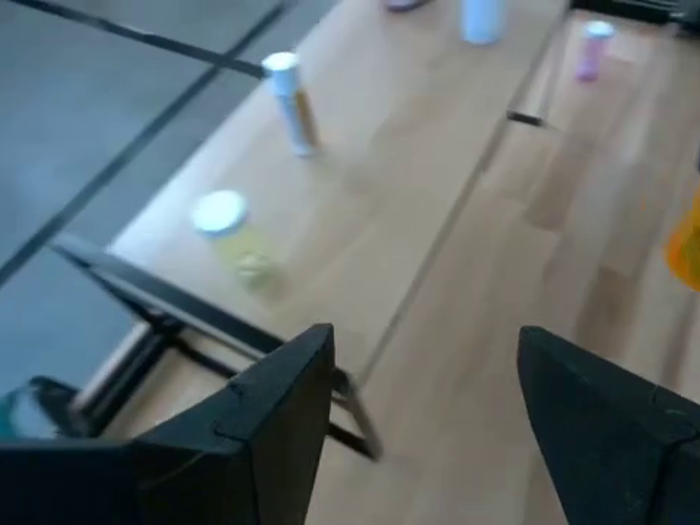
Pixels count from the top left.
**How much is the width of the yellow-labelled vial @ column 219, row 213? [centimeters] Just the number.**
2.4

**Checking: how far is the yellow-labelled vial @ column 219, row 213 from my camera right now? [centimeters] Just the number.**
24.0

